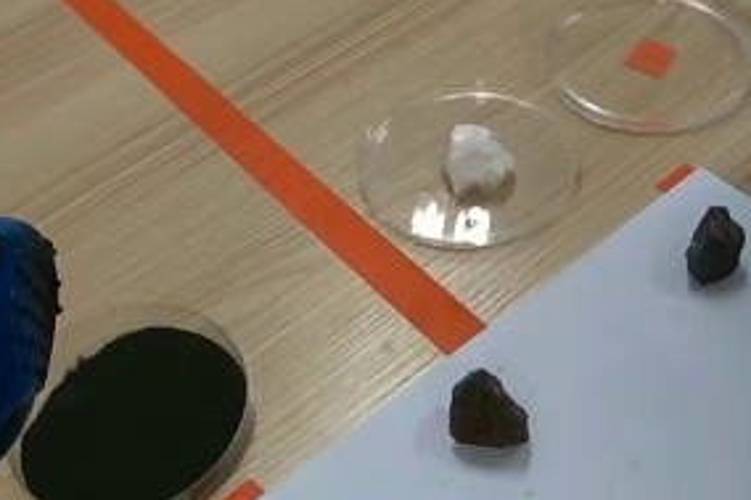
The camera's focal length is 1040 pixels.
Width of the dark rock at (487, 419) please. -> 2.3 centimetres
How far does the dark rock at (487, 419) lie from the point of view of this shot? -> 34.3 centimetres
